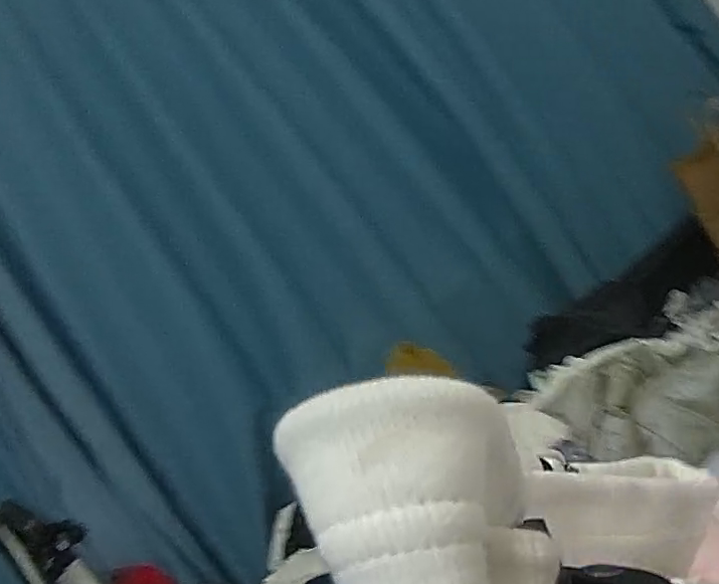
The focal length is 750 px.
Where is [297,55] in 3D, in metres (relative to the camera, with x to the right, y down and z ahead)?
(-0.154, -0.544, 1.669)

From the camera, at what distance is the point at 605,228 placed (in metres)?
1.654

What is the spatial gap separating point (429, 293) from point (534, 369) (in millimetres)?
355

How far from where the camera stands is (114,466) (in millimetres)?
1538

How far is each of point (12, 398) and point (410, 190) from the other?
100.7 centimetres

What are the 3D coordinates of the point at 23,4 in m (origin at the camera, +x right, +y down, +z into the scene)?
(-0.850, -0.719, 1.632)

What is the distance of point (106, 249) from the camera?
159.0cm

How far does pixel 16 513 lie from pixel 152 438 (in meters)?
0.407

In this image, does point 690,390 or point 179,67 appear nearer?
point 690,390

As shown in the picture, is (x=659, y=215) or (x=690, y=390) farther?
(x=659, y=215)

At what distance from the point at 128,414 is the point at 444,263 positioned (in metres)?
0.763

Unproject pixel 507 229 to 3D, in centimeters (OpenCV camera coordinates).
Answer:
(32.7, -14.2, 164.9)

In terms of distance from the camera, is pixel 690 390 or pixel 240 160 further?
pixel 240 160

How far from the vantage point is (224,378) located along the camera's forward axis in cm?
157.4

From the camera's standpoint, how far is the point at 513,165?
1.653 m

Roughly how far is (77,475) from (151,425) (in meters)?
0.211

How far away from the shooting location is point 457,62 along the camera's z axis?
66.15 inches

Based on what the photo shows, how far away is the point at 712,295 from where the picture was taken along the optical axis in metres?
1.440

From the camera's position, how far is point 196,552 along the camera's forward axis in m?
1.523

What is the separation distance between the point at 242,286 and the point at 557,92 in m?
0.849

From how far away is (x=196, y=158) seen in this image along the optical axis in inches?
64.11
